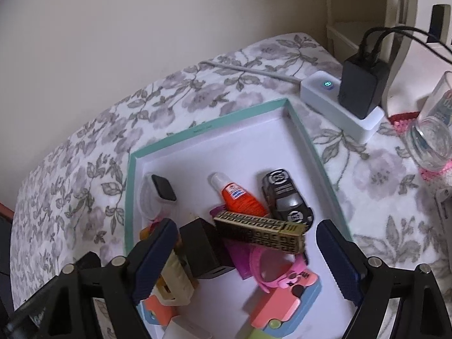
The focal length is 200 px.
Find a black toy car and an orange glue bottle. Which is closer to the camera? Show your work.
Black toy car: pixel (284, 196), depth ≈ 16.2 cm
Orange glue bottle: pixel (238, 196), depth ≈ 19.1 cm
Comparison: 16.2 < 19.1
Closer: black toy car
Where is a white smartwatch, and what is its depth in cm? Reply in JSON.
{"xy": [159, 190], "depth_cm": 20.4}
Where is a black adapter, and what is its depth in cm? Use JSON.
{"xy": [363, 83], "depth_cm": 15.6}
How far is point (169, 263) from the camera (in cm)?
14.3
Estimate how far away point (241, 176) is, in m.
0.224
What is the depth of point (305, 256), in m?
0.137
